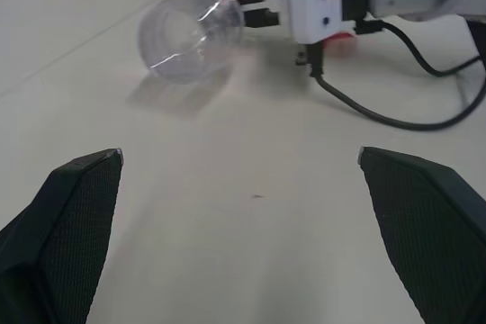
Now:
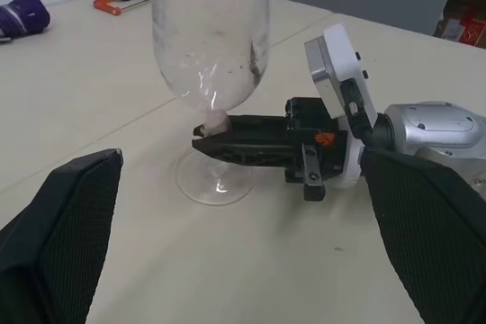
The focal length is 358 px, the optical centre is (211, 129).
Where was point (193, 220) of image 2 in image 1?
hidden
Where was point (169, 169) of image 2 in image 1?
[44, 149]
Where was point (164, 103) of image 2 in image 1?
[30, 75]
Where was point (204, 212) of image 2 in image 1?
hidden
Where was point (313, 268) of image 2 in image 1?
[234, 223]
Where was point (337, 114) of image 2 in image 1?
moved
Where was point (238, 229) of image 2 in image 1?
[140, 201]
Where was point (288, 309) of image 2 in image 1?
[213, 278]
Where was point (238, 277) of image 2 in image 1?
[147, 257]
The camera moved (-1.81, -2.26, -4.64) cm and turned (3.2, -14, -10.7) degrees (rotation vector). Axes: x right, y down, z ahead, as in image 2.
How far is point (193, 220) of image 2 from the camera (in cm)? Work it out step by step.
Match in image 1: hidden, so can't triangulate
Depth ≈ 26.5 cm
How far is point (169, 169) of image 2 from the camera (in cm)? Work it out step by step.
Match in image 1: (44, 149)
Lens distortion: small
Corrected for the turn = (44, 149) rotated by (-3.2, 14, 10.7) degrees = (138, 145)
Parallax in x = 138 − 169 = -31 px
Pixels from centre = 138 − 211 = -73 px
Depth = (focal length × move right − pixels from centre × move ahead) / parallax = (358 × (-1.81) − (-73) × (-4.64)) / (-31) = (-647.98 − 338.72) / (-31) = -986.7 / (-31) = 31.8 cm
